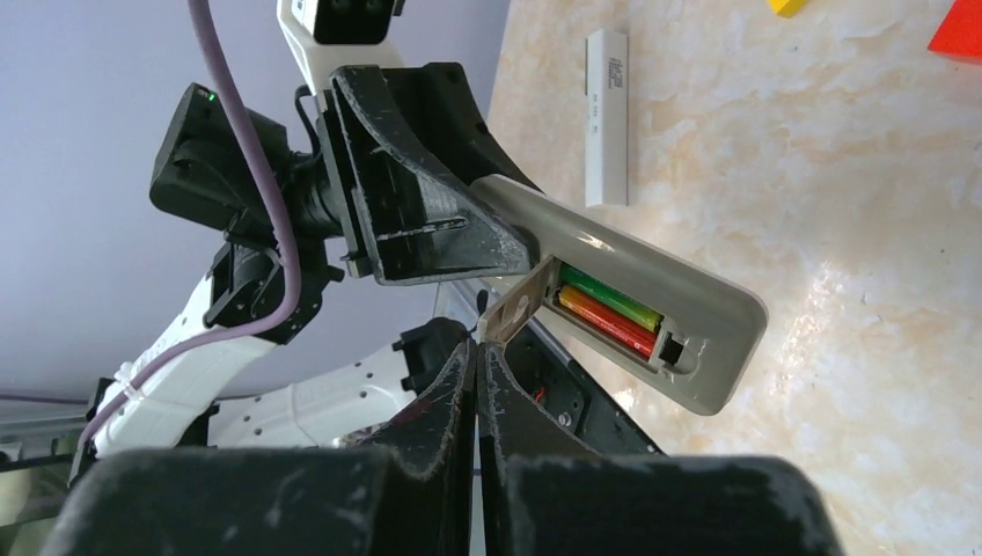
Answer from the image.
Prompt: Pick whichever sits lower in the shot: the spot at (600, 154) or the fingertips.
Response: The fingertips are lower in the shot.

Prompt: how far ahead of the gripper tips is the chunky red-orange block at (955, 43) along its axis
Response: 13.8 centimetres ahead.

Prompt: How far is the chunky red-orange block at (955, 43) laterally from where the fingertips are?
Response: It comes to 20.7 centimetres to the right.

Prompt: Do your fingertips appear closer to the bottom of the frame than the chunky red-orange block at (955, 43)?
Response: Yes.

